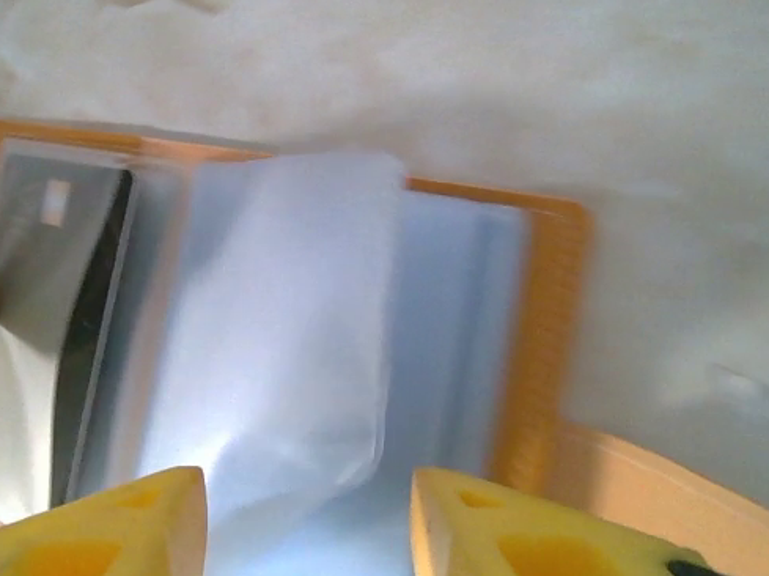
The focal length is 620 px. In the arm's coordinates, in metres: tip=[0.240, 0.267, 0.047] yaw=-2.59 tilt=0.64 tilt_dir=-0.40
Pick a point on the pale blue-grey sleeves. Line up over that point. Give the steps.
Pale blue-grey sleeves: at (275, 337)
Going straight down, the gripper lands at: (361, 459)
Offset right in the image ≈ -0.018 m
Offset up in the image ≈ 0.023 m
Image right, in the arm's axes = (cos(yaw), sin(yaw)) = (cos(-2.59), sin(-2.59)) = (-0.852, -0.524)
Image up, in the arm's axes = (-sin(yaw), cos(yaw)) = (0.524, -0.852)
Move = offset right * image right + offset up * image up = -0.018 * (-0.852, -0.524) + 0.023 * (0.524, -0.852) = (0.027, -0.010) m
Goal = tip + move = (0.240, 0.267) + (0.027, -0.010) = (0.267, 0.257) m
Distance to move = sqrt(0.027^2 + (-0.010)^2) = 0.029 m
Lined up already (within 0.02 m)? 0.029 >= 0.02, so no
